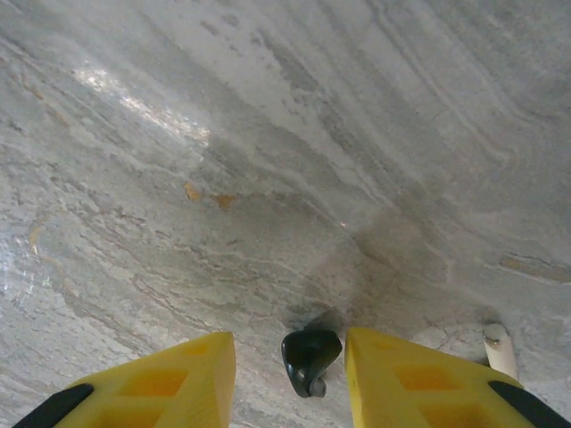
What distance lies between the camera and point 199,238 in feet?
0.28

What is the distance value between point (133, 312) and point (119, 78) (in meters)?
0.07

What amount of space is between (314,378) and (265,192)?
0.06 m

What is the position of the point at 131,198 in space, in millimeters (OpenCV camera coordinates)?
(-37, -4, 82)

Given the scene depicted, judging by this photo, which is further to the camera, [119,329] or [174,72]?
[119,329]

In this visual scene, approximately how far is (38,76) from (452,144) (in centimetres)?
8.3

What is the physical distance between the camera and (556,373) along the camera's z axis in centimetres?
9.9

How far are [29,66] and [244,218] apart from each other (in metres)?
0.05

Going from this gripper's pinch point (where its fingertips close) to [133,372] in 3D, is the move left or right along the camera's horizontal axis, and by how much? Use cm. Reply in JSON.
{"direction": "left", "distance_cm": 3.2}

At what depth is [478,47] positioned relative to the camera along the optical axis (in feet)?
0.19

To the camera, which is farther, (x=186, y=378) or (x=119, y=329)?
(x=119, y=329)

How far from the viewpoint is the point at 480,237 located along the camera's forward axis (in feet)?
0.26

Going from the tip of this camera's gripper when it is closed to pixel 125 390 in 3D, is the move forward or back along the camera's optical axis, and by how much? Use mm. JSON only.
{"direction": "back", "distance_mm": 29}

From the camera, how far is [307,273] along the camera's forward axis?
0.09 metres

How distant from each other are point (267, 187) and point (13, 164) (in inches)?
2.36

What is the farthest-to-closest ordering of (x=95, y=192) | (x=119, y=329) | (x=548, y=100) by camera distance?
(x=119, y=329)
(x=95, y=192)
(x=548, y=100)

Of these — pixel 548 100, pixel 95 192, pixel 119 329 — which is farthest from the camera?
pixel 119 329

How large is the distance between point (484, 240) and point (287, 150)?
0.05 meters

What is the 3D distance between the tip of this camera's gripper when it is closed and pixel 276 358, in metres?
0.02

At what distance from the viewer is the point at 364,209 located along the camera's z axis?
0.253 ft

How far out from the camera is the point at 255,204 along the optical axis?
0.08 meters

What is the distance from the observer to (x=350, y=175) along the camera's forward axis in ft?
0.24

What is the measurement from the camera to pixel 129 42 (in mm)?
63

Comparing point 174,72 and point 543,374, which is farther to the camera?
point 543,374

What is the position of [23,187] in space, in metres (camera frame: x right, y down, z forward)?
(-0.064, -0.006, 0.084)

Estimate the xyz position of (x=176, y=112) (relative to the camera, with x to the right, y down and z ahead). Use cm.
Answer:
(-2.2, -2.0, 7.0)

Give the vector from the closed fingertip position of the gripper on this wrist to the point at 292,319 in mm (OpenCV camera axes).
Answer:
(0, -6, 5)
